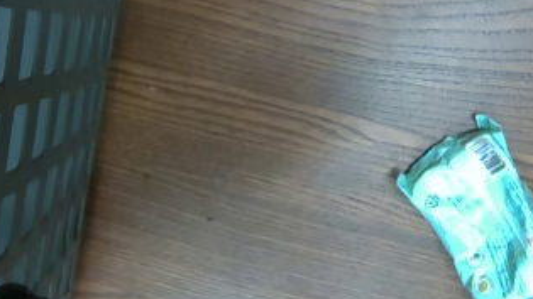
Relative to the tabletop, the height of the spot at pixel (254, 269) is 0.0 inches.
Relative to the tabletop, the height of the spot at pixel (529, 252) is 1.4 inches.
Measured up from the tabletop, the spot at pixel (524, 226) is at 1.2 inches.
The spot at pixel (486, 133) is 0.7 inches above the tabletop.
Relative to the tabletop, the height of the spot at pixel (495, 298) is 1.2 inches.
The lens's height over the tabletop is 14.7 inches.
